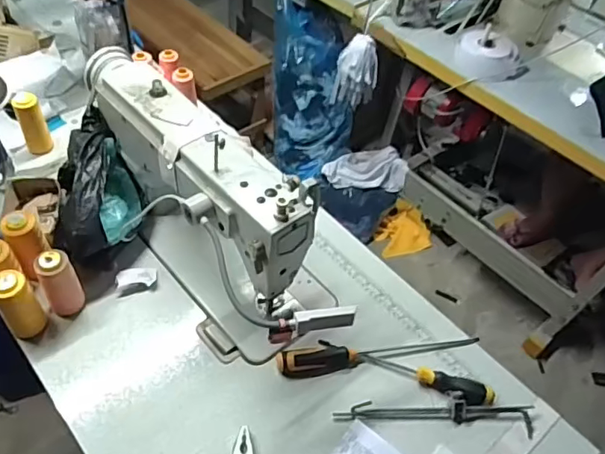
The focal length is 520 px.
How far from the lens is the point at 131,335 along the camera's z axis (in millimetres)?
741

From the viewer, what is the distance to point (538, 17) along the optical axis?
1.35 metres

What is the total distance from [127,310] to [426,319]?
462mm

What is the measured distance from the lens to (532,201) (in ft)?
6.24

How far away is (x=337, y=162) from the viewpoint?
1.75 meters

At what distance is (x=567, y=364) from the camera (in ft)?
5.21

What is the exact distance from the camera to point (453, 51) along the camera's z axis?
1284mm

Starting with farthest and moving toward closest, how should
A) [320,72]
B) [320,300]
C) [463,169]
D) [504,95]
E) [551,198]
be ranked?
[463,169], [551,198], [320,72], [504,95], [320,300]

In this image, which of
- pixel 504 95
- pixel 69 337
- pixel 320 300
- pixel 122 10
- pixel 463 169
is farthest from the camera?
pixel 463 169

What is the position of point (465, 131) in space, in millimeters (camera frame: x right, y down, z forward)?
(425, -250, 1414)

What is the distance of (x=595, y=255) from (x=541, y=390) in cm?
47.1

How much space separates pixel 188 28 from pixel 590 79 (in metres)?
1.25

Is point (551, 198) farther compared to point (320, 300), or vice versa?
point (551, 198)

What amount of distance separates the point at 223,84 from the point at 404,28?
0.60 m

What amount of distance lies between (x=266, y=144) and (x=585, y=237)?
1.14 m

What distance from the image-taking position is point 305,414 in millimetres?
696

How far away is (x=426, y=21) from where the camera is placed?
1.38 metres

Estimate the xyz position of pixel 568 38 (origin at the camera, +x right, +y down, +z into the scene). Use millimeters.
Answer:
(686, -486, 1427)

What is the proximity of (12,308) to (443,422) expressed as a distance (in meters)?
0.60

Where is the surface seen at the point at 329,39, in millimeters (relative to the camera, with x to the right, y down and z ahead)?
(78, -560, 1604)

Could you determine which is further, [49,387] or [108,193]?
[108,193]

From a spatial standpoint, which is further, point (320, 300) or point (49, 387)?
point (320, 300)

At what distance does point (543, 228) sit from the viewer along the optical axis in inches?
66.91
